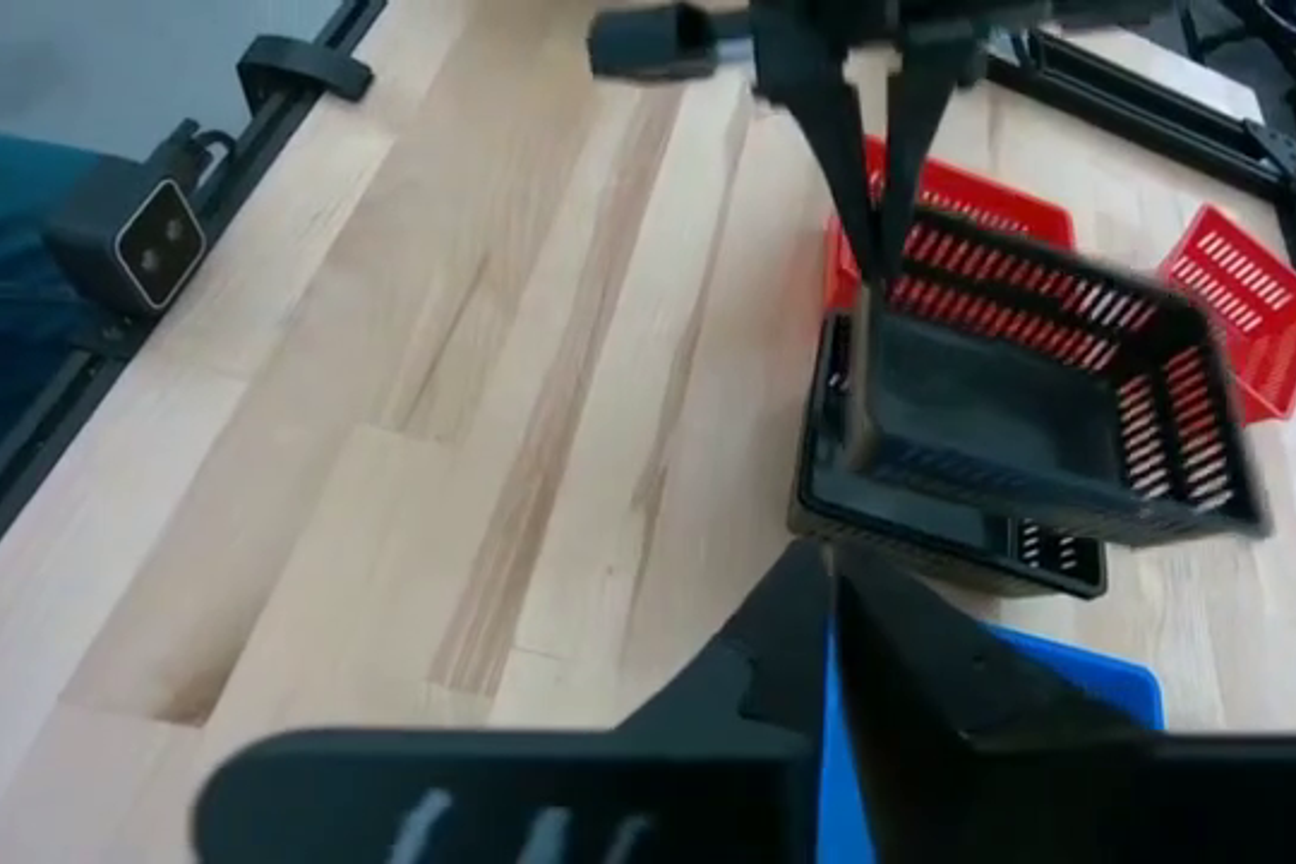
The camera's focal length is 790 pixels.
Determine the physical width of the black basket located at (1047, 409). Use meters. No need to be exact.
0.15 m
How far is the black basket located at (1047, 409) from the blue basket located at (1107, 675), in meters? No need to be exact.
0.12 m
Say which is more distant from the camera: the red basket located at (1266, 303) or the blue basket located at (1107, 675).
the red basket
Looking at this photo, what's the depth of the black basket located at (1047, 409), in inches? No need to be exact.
13 in
